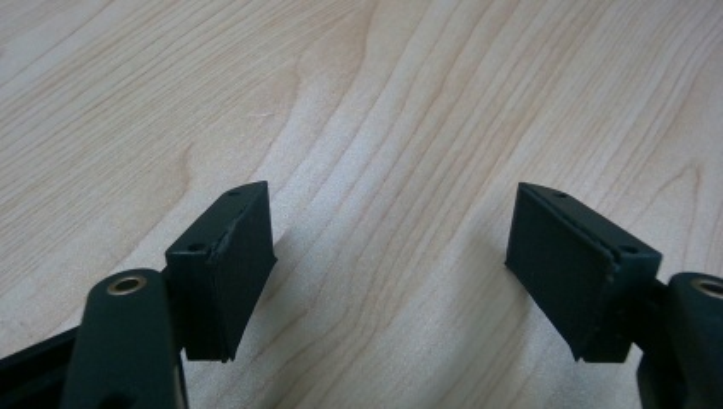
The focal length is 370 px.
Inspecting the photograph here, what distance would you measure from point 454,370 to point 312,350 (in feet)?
0.119

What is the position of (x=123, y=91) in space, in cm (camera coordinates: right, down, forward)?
(-8.8, -4.2, 13.6)

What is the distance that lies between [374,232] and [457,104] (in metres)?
0.058

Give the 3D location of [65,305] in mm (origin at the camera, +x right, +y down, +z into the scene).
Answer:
(-81, 28, 100)

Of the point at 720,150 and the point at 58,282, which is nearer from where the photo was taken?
the point at 58,282

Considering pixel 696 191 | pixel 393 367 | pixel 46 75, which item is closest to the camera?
pixel 393 367

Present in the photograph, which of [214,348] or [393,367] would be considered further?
[393,367]

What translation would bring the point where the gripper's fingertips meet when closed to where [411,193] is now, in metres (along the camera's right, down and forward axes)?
(0.006, -0.011, 0.003)

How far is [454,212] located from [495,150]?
0.092 ft

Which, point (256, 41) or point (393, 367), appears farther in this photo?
point (256, 41)

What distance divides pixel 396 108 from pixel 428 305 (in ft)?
0.229

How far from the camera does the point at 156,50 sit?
14.7 cm

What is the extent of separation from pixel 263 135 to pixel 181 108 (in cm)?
3.3

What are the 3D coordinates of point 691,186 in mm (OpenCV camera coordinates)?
(106, -6, 118)

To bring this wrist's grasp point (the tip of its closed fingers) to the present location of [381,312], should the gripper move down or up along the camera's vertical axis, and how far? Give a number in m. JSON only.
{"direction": "down", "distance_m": 0.022}

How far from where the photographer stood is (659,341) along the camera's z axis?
0.202ft

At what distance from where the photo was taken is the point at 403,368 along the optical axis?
9.3cm

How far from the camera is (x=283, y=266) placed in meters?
0.106

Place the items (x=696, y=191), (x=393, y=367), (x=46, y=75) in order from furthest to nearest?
(x=46, y=75)
(x=696, y=191)
(x=393, y=367)

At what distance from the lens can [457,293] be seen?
10.2 centimetres

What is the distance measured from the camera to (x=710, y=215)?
0.113 m

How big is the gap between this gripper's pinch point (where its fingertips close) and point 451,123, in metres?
0.044

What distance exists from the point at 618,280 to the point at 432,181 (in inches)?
2.45

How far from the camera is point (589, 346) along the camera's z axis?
70 millimetres

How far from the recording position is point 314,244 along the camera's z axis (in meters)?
0.109

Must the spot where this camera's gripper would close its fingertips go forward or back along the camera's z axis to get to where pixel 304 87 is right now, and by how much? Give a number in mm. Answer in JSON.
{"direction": "forward", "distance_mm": 23}

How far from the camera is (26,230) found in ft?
0.363
